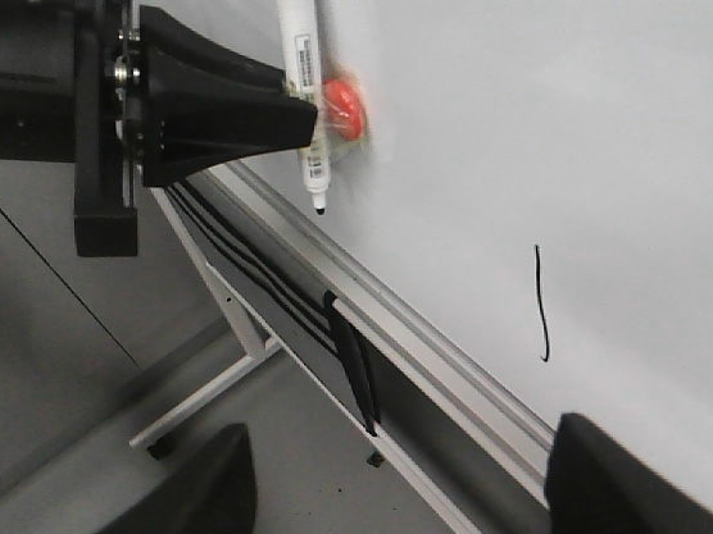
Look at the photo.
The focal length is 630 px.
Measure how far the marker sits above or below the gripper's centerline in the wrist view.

Up 3.3 inches

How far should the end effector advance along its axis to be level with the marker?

6.7 inches

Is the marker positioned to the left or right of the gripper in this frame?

Left

